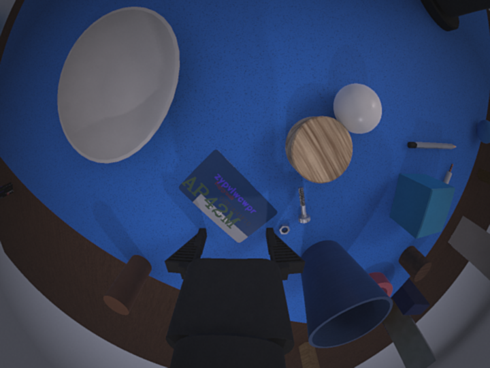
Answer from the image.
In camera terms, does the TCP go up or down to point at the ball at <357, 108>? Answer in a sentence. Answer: The gripper should go up.
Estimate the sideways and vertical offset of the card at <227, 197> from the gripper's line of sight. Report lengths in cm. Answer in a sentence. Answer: Shift it 0.7 cm left and 3.9 cm up.
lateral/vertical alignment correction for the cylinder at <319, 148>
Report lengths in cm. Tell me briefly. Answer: Roughly 6.7 cm right and 9.1 cm up.
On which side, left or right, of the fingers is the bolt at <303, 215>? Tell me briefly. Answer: Right, as far as I can tell.
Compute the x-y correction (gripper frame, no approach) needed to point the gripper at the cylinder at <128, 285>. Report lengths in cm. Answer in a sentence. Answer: Go 11.7 cm left and 4.5 cm down.
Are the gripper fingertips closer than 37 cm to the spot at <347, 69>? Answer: Yes
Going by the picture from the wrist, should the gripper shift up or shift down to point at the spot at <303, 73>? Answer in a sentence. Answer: Shift up.
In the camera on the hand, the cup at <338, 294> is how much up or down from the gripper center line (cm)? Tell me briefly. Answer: About 0.7 cm down.
